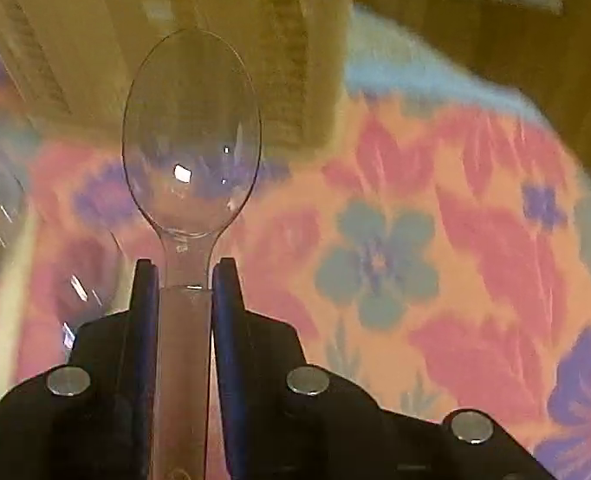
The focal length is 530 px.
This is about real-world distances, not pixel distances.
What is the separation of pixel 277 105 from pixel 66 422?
0.200 metres

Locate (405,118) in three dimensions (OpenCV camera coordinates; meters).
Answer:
(0.065, -0.067, 0.296)

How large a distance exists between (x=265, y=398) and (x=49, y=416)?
1.31 inches

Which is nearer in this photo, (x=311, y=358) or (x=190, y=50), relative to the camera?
(x=190, y=50)

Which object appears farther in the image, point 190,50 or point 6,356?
point 6,356

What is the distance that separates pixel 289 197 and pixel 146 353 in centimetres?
18.8

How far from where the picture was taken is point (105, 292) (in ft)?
0.796

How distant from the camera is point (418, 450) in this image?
0.080 m

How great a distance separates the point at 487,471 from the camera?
69mm

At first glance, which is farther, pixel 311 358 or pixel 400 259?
pixel 400 259

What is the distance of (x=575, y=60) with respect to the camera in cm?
38.9

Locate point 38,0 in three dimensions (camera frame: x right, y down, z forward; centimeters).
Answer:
(-11.0, -10.4, 19.5)

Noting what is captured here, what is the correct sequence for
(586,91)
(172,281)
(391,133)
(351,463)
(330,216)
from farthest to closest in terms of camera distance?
(586,91)
(391,133)
(330,216)
(172,281)
(351,463)

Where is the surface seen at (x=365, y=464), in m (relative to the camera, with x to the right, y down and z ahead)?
(0.011, 0.032, 0.070)

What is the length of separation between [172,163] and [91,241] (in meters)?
0.145

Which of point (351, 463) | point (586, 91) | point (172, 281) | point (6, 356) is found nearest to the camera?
point (351, 463)

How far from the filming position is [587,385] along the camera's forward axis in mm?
224

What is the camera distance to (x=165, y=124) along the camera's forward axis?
13.1cm

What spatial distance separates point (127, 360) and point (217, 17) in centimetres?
15.7

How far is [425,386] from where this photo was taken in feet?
0.742

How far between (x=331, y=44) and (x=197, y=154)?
10.7 centimetres

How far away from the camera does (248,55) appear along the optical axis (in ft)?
0.713

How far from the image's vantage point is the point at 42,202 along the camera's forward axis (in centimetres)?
26.5
